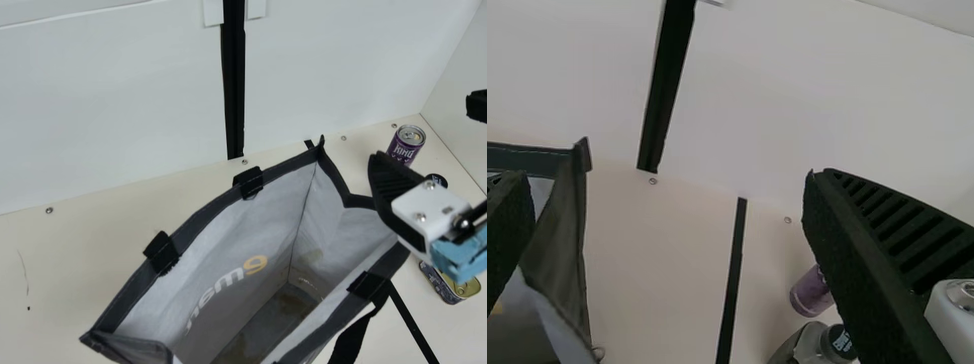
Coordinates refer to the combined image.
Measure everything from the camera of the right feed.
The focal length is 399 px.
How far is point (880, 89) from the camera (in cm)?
52.4
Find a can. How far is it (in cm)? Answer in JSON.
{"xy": [813, 291], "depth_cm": 57.0}
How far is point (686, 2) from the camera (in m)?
0.469
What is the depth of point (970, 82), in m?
0.496
